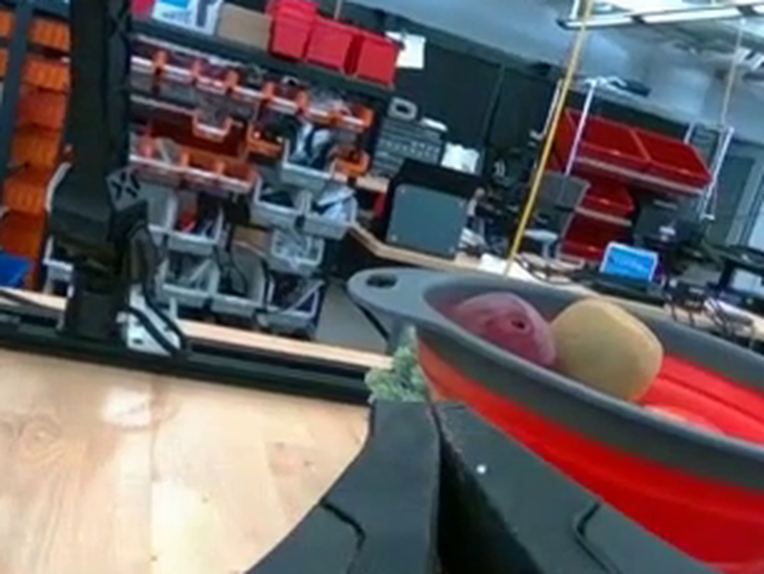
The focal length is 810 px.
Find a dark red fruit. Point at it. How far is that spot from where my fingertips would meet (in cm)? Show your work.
Where the fingertips would meet: at (426, 434), depth ≈ 10.9 cm
Dark red fruit: at (490, 315), depth ≈ 29.6 cm
Ahead = object depth - fingertip depth = 29.6 - 10.9 = 18.7 cm
Right of the fingertips ≈ 4.2 cm
Down from the fingertips ≈ -1.2 cm
Distance = √(ahead² + right² + down²) = √(18.7² + 4.2² + (-1.2)²) = 19.2 cm
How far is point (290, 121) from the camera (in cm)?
241.1
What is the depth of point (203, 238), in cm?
240.1
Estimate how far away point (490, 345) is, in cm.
26.7
